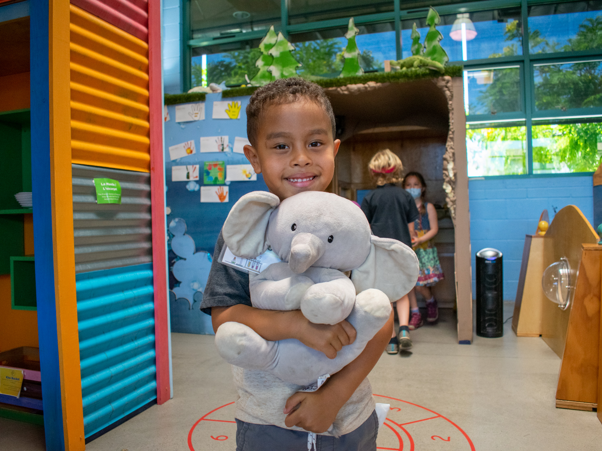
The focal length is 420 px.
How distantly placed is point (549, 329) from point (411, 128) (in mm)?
2325

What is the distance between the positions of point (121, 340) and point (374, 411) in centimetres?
146

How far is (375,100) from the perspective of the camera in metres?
3.83

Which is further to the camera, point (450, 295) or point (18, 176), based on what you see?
point (450, 295)

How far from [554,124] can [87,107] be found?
4709 millimetres

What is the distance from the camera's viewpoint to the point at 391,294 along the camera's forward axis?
86cm

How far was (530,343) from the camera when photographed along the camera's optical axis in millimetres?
3235

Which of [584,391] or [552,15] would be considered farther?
[552,15]

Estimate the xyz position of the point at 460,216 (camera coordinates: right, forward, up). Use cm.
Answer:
(122, 323, 7)

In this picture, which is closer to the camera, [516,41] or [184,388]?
[184,388]

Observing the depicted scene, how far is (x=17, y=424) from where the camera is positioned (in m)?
2.09

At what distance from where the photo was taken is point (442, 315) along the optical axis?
427 cm

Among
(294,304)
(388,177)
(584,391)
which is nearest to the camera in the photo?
(294,304)

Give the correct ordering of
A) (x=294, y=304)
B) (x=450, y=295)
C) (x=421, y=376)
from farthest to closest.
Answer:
(x=450, y=295), (x=421, y=376), (x=294, y=304)

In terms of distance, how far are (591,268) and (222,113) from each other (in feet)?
9.53

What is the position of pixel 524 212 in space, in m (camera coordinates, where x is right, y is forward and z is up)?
(2.47, 4.67, 0.15)

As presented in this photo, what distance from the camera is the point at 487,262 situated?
339 centimetres

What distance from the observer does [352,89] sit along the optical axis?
3.47 meters

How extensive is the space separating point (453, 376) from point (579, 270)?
37.5 inches

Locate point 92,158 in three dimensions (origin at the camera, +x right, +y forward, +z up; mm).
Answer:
(-913, 1864, 292)

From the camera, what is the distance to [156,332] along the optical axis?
2.25 metres

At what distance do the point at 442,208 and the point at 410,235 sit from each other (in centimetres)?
134

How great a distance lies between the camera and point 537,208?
182 inches
